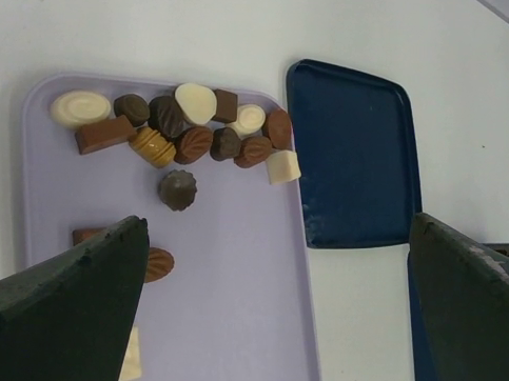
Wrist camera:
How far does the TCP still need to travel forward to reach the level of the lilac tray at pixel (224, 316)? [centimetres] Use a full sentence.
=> Along the tool axis, the lilac tray at pixel (224, 316) sits beyond the tool tip by 5.4 centimeters.
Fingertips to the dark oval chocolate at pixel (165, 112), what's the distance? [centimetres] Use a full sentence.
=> Measured at the fingertips, my distance to the dark oval chocolate at pixel (165, 112) is 21.4 centimeters.
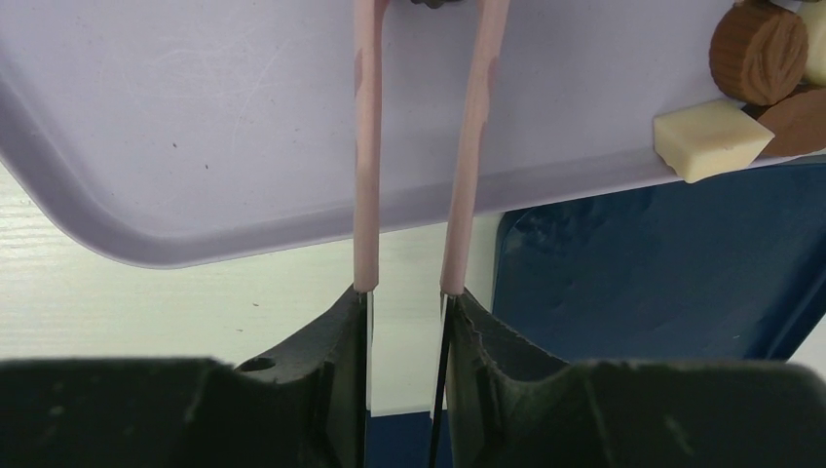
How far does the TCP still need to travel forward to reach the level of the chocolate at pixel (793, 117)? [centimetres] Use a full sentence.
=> Along the tool axis, the chocolate at pixel (793, 117) sits beyond the tool tip by 4.3 centimeters.
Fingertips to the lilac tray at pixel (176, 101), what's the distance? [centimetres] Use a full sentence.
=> Measured at the fingertips, my distance to the lilac tray at pixel (176, 101) is 9.8 centimeters.
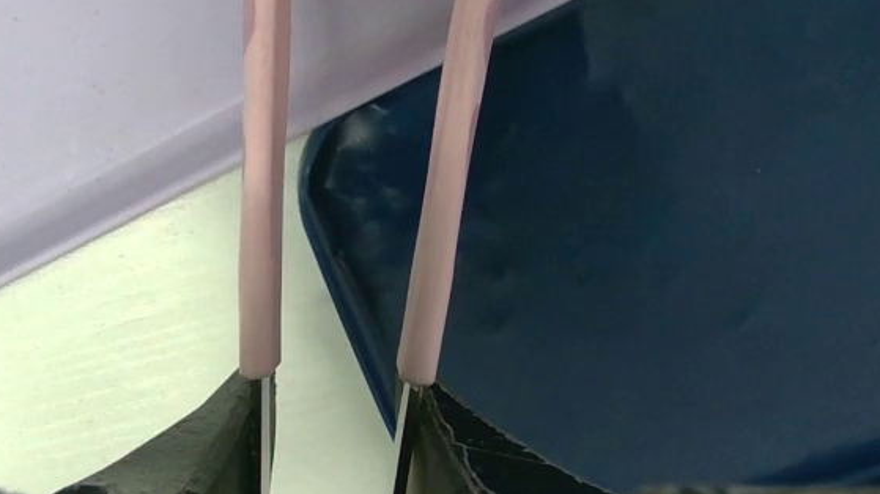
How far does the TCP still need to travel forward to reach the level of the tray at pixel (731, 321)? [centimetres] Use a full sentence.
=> Along the tool axis, the tray at pixel (731, 321) sits beyond the tool tip by 2.7 centimeters.
